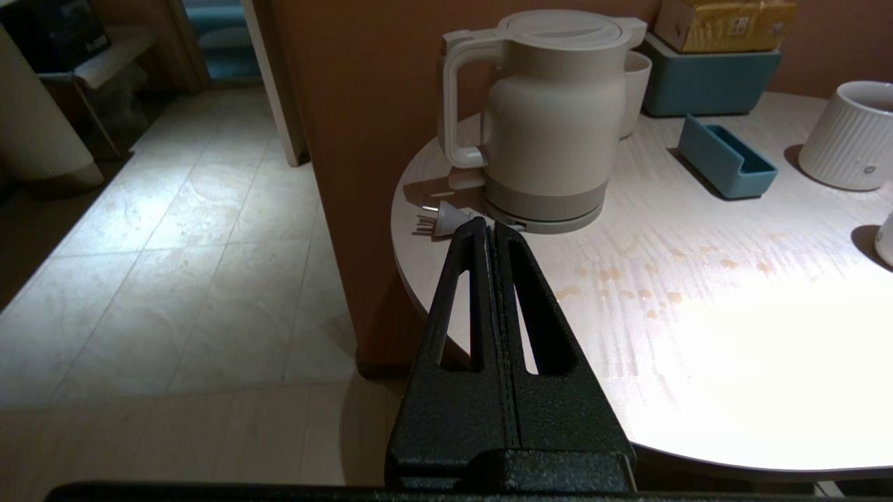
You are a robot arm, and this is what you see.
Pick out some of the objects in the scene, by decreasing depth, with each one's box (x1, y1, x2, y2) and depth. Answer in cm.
- teal storage box: [637, 33, 781, 117], 63.3 cm
- white cup: [620, 51, 652, 139], 60.9 cm
- white ribbed mug: [799, 82, 893, 190], 50.9 cm
- small teal tray: [678, 115, 778, 199], 49.8 cm
- beige electric kettle: [439, 10, 647, 233], 40.4 cm

